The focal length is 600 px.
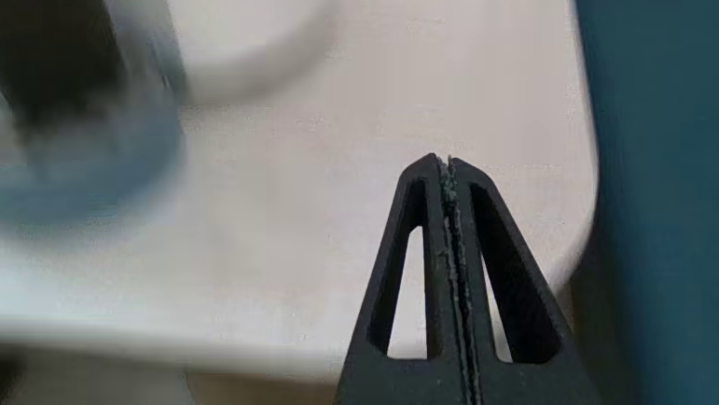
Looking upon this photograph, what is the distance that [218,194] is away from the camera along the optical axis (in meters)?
0.344

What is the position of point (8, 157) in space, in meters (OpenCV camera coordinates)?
(-0.167, -0.022, 0.294)

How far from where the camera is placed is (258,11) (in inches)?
14.53

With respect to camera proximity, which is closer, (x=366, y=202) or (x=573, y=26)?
(x=366, y=202)

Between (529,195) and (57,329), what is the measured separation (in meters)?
0.252

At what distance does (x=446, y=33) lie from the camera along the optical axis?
45.2 centimetres

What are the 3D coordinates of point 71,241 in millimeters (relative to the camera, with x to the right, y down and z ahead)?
(-151, 20, 322)

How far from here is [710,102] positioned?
0.861 metres

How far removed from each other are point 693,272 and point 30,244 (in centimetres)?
64.8

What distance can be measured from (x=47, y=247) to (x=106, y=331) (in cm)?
6.8

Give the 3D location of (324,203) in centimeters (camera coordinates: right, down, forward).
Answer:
(-1.9, 0.1, 33.7)

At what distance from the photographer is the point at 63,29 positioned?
0.285 metres

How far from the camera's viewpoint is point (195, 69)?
37.7cm

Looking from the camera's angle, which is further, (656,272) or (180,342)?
(656,272)

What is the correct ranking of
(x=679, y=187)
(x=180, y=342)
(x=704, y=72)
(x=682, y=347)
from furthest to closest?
(x=704, y=72)
(x=679, y=187)
(x=682, y=347)
(x=180, y=342)

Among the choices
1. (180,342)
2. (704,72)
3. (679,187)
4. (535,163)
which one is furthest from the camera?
(704,72)

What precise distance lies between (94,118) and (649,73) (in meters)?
0.853

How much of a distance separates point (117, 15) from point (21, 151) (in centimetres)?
10.4

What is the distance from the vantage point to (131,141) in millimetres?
310

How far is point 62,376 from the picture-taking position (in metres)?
1.083

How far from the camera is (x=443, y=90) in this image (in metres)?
0.406

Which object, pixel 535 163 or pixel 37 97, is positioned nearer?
pixel 37 97

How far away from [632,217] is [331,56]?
1.551 ft
